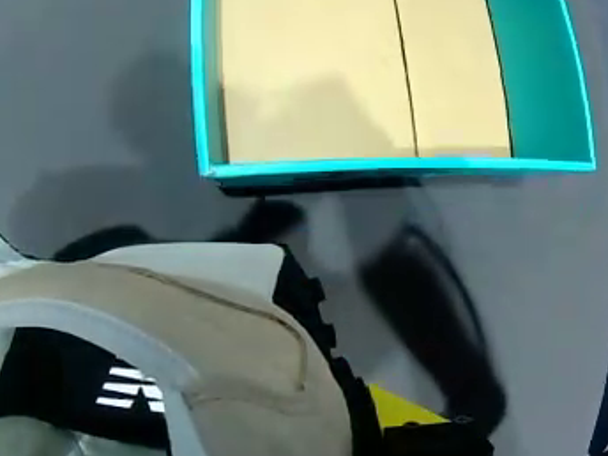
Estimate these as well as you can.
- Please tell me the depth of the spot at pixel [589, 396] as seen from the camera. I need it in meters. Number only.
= 0.485
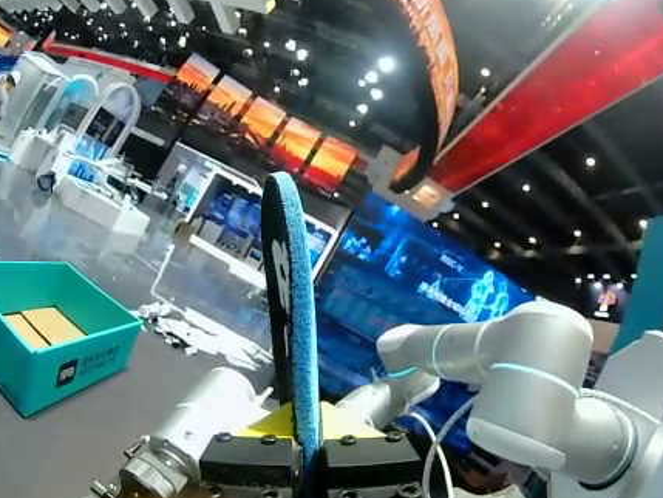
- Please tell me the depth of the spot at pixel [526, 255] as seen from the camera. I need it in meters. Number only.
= 6.931
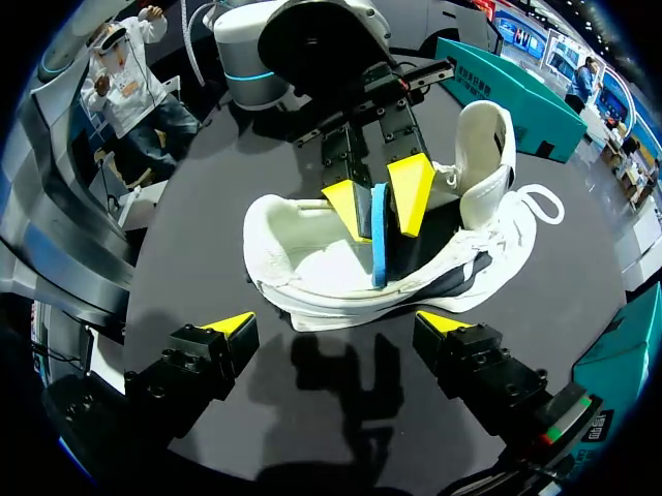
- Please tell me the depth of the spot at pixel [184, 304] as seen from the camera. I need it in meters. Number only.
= 0.200
